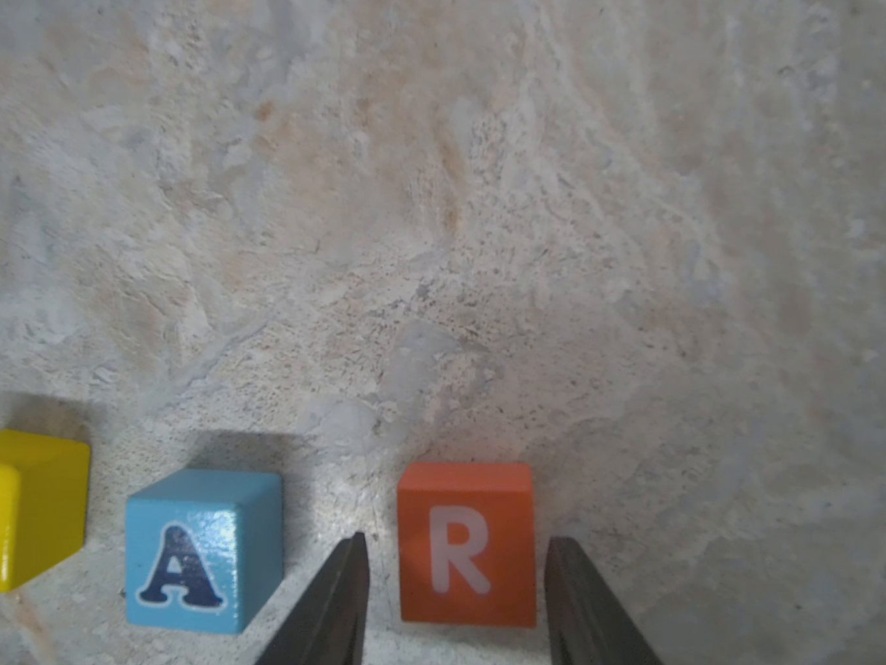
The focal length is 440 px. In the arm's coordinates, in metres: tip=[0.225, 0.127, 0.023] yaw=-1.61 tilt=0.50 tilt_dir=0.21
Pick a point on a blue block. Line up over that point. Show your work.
Blue block: pixel (204, 524)
Going straight down, the gripper lands at: (459, 558)
Offset right in the picture ≈ -0.058 m
Offset up in the picture ≈ 0.005 m
Picture right, in the arm's axes = (cos(yaw), sin(yaw)) = (cos(-1.61), sin(-1.61)) = (-0.039, -0.999)
Picture up, in the arm's axes = (-sin(yaw), cos(yaw)) = (0.999, -0.039)
Move = offset right × picture right + offset up × picture up = -0.058 × (-0.039, -0.999) + 0.005 × (0.999, -0.039) = (0.007, 0.058) m
Goal = tip + move = (0.225, 0.127) + (0.007, 0.058) = (0.232, 0.185) m
Length of the move = √(0.007² + 0.058²) = 0.058 m
Lined up already (within 0.02 m)? 0.058 ≥ 0.02, so no
